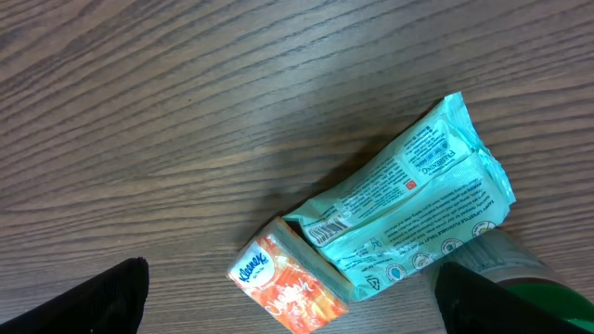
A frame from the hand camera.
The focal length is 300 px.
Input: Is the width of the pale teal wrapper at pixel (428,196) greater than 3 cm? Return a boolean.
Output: True
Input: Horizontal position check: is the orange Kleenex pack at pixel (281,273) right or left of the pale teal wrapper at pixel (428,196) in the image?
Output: left
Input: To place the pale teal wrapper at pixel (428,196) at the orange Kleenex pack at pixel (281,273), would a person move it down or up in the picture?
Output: down
